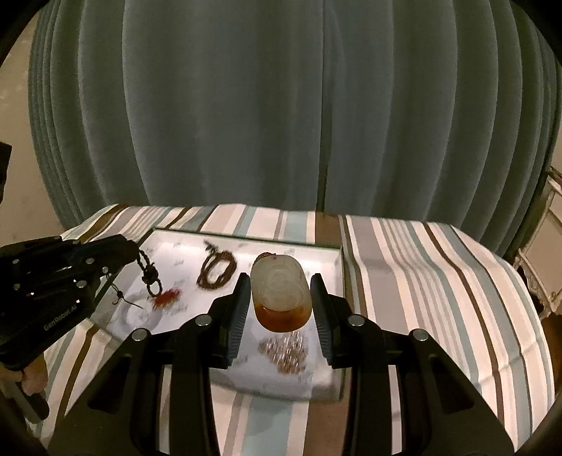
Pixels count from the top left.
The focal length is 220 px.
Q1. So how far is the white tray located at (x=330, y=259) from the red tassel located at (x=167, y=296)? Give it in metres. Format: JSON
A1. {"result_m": 0.246}

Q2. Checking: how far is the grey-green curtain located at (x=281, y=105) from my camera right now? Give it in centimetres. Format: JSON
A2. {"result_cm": 51.1}

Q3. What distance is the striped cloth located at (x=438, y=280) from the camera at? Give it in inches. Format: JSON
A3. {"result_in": 10.8}

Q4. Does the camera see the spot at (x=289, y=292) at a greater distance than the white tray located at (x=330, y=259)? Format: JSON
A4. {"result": false}

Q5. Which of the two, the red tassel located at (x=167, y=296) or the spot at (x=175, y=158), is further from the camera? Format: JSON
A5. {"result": "spot at (x=175, y=158)"}

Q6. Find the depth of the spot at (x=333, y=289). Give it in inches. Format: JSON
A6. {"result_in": 11.0}

